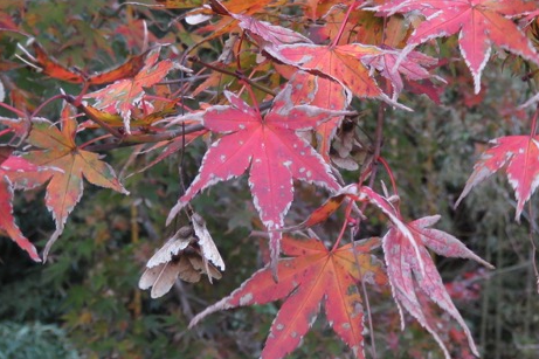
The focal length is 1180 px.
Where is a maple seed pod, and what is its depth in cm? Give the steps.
Position in the image: (182, 260)
Opposite edges: (140, 289), (212, 239)
Size in the image = √((212 - 140)² + (289 - 239)²) = 88 px
Actual size ≈ 2.8 cm
Depth = focal length · actual size / size in the image = 1180 · 2.8 / 88 = 37.5 cm
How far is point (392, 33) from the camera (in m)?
0.426
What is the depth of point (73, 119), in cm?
40.7
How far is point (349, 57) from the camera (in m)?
0.392
